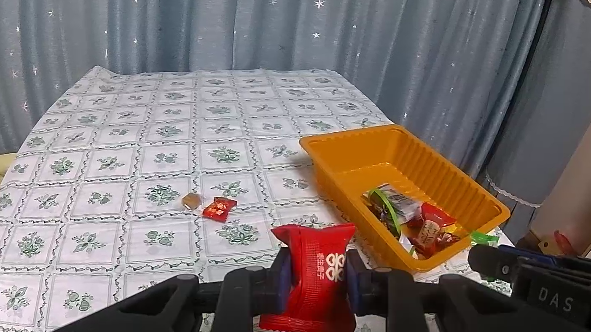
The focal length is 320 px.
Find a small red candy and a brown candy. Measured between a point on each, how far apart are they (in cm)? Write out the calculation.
Small red candy: at (218, 208), depth ≈ 39.8 cm
Brown candy: at (190, 201), depth ≈ 40.4 cm
Difference in the image plane ≈ 4.4 cm
Depth difference = 40.4 - 39.8 = 0.6 cm
Total distance = √(difference in the image plane² + depth difference²) = √(4.4² + 0.6²) = 4.4 cm
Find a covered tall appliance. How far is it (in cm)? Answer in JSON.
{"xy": [573, 81], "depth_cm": 92.9}
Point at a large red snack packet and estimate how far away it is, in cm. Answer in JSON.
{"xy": [315, 278], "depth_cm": 13.5}
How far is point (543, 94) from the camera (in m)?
1.03
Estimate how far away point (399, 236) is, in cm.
39.4
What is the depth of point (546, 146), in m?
1.11
